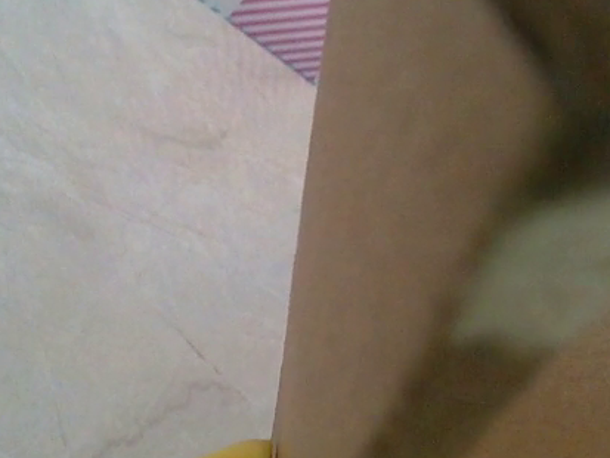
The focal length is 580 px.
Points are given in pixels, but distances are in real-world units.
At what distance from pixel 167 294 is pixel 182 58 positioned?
0.524 feet

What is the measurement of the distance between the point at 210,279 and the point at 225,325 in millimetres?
21

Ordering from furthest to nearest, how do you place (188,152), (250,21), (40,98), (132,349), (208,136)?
(250,21)
(208,136)
(188,152)
(40,98)
(132,349)

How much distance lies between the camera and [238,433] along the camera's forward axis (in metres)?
0.206

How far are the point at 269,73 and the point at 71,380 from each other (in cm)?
27.5

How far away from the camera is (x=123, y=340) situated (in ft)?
0.629

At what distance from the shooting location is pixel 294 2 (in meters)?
0.420

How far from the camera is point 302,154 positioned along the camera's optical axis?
1.199ft

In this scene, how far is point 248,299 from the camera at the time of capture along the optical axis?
0.824 feet

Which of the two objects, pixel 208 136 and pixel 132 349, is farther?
pixel 208 136

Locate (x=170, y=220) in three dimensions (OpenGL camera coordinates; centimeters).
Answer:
(-5.6, 0.3, -24.2)

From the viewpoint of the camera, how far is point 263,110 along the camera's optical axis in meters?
0.361

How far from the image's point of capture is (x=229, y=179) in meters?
0.291

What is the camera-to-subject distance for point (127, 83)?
273 mm

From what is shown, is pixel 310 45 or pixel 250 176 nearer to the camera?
pixel 250 176

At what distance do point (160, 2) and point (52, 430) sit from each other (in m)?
0.263

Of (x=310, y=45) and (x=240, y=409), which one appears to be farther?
(x=310, y=45)

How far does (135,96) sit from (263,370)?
140 millimetres

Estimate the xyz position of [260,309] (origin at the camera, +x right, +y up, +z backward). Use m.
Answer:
(-0.020, -0.035, -0.253)

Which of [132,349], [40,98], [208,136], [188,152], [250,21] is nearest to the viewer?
[132,349]

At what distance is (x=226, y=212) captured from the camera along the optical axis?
0.274 meters

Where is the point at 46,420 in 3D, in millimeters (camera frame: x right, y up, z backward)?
(-73, -54, -158)

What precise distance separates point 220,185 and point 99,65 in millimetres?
78
